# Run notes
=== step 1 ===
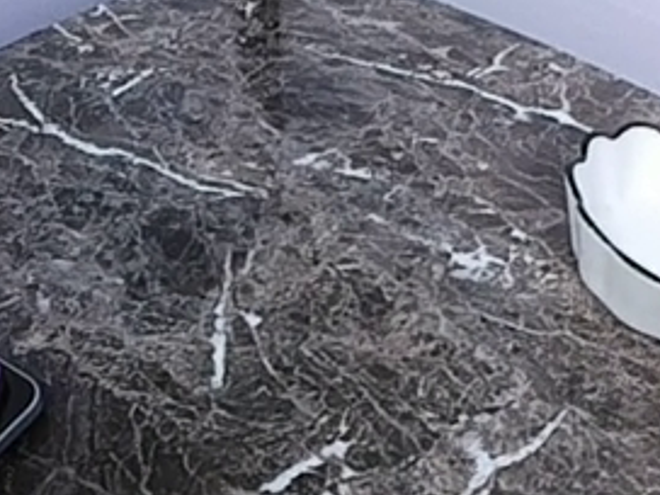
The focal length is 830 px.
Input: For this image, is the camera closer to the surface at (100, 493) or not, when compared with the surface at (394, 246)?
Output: Yes
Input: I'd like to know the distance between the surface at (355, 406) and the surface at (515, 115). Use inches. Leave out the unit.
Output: 10.0
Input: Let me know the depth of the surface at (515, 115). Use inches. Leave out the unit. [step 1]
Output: 20.0
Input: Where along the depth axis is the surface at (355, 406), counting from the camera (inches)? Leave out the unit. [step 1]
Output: 13.0
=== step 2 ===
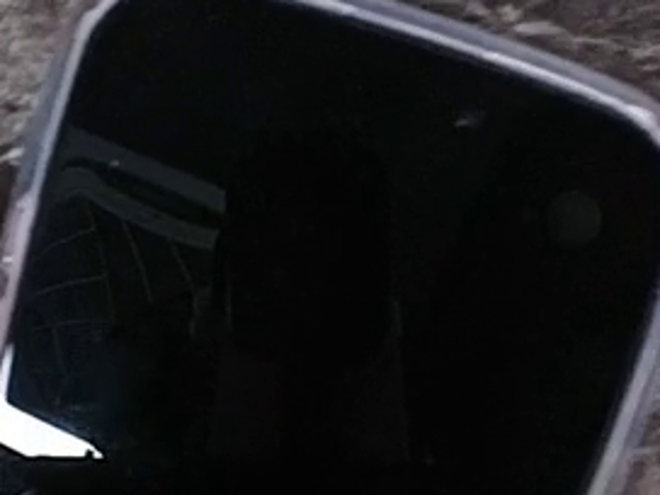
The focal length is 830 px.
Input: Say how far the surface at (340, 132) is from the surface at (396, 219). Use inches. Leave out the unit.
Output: 0.4
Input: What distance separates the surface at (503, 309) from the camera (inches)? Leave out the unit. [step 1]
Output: 14.8
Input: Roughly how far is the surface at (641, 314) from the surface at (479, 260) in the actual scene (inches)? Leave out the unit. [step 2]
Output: 0.8
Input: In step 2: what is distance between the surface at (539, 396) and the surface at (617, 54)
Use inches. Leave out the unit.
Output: 1.8
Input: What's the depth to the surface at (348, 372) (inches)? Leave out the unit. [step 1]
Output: 13.5
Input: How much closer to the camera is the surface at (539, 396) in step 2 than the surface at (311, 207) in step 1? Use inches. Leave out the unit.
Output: 13.3
